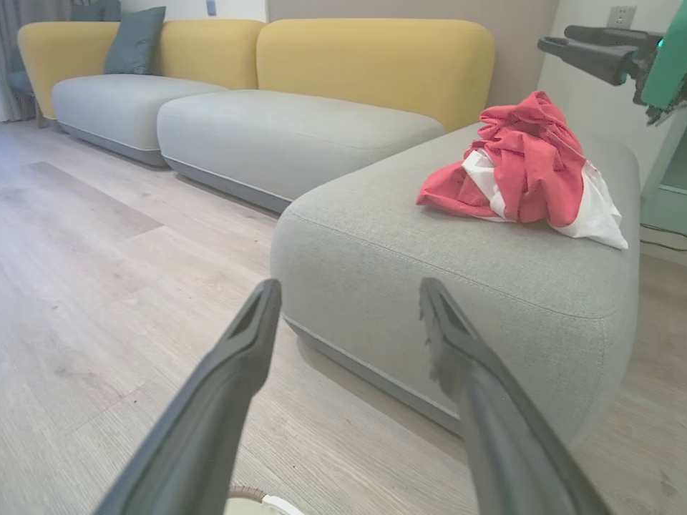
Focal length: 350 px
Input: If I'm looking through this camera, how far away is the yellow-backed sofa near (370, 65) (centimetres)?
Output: 144.7 cm
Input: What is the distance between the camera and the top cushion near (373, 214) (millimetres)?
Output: 569 mm
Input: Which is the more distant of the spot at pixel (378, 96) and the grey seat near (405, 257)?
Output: the spot at pixel (378, 96)
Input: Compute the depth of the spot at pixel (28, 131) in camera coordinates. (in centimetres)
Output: 241.2 cm
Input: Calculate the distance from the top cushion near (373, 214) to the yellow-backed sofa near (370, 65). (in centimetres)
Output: 115.6 cm
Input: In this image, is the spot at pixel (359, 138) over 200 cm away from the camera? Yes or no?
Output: no
